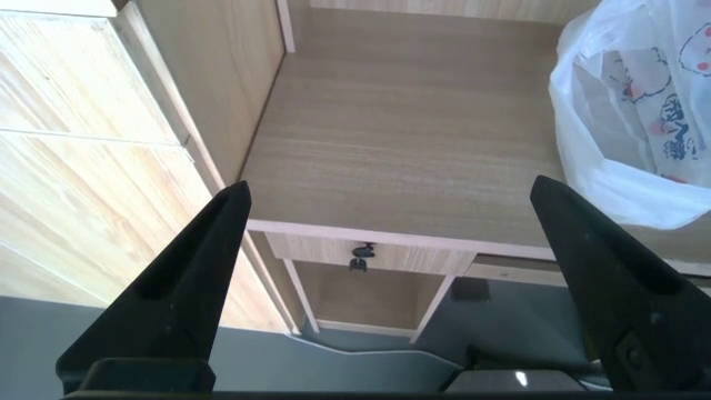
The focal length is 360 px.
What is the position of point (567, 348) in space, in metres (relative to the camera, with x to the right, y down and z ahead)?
(0.590, 0.391, 1.014)

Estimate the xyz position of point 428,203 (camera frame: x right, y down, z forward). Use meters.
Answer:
(0.089, -0.003, 0.440)

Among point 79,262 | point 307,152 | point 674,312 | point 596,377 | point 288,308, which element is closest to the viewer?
point 674,312

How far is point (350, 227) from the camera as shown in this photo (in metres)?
0.42

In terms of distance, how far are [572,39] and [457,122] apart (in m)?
0.17

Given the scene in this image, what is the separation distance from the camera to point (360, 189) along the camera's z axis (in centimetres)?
45.0

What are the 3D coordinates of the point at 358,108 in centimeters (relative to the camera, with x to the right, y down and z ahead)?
(0.7, -14.0, 52.7)

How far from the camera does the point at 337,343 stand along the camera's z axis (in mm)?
1019

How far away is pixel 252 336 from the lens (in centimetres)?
102.6

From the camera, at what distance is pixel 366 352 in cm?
101.0

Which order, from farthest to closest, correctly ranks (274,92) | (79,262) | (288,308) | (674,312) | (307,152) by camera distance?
(288,308)
(79,262)
(274,92)
(307,152)
(674,312)

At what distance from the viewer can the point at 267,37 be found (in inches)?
19.95

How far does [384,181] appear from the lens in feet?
1.50

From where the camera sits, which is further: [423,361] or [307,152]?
[423,361]

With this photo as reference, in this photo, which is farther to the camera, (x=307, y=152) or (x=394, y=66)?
(x=394, y=66)

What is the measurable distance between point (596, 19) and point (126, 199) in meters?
0.61

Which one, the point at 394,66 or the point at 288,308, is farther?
the point at 288,308

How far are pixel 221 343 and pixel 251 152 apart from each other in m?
0.74

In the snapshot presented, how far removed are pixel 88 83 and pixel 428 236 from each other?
344 millimetres

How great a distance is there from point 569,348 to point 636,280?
3.722 ft

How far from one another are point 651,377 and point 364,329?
0.94 meters

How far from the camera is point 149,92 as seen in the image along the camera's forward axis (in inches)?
11.40

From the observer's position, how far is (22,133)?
0.35 metres
